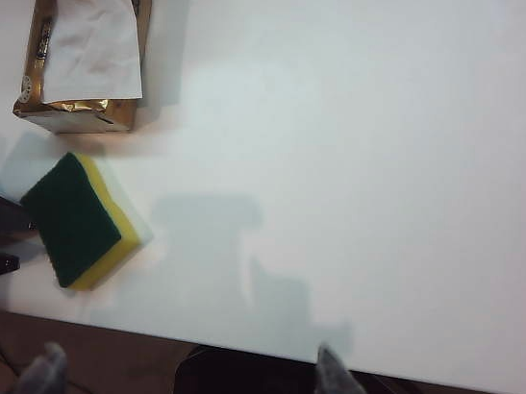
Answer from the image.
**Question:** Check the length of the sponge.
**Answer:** Roughly 10.7 cm

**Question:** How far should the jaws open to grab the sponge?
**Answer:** Roughly 7.1 cm

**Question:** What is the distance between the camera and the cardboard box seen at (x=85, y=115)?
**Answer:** Roughly 37.7 cm

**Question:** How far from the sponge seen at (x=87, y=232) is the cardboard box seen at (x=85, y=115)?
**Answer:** Roughly 10.0 cm

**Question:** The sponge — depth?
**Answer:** Roughly 37.2 cm

